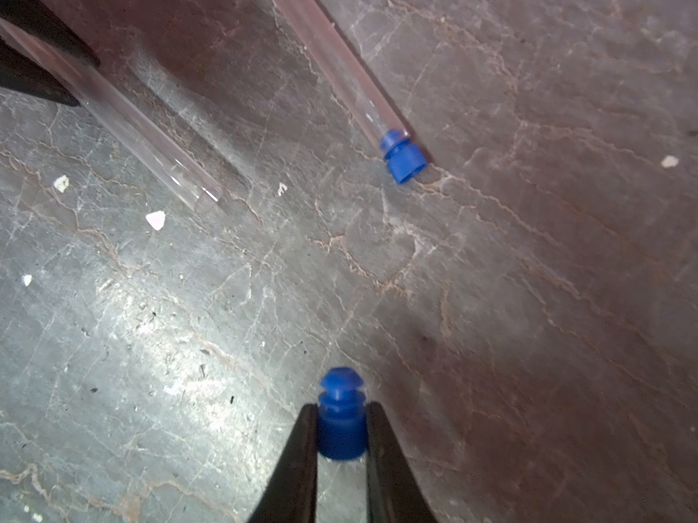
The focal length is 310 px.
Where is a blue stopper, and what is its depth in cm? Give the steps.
Position in the image: (340, 401)
Edge pixels: (317, 414), (365, 413)
Size in the image = √((365 − 317)² + (414 − 413)²) = 48 px
Actual size ≈ 1.4 cm
Distance = focal length × actual size ÷ size in the image = 310 × 1.4 ÷ 48 = 9.0 cm
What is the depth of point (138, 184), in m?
0.146
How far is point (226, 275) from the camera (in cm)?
14.2
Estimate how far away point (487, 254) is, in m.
0.143
